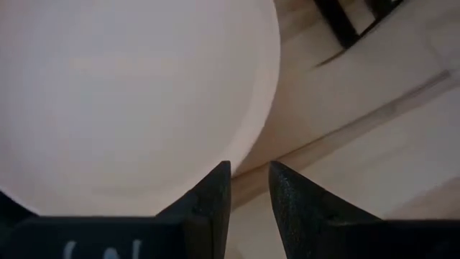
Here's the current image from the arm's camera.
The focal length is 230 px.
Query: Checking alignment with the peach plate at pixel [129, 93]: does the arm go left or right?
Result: Left, as far as I can tell.
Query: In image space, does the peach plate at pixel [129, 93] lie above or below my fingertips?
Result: In the photo, the peach plate at pixel [129, 93] is above the fingertips.
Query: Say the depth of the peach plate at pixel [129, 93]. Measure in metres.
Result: The camera is 0.138 m from the peach plate at pixel [129, 93].
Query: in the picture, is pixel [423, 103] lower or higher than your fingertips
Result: In the picture, pixel [423, 103] appears higher than the fingertips.
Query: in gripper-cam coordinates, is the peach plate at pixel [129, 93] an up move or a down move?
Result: Up, as the camera sees it.
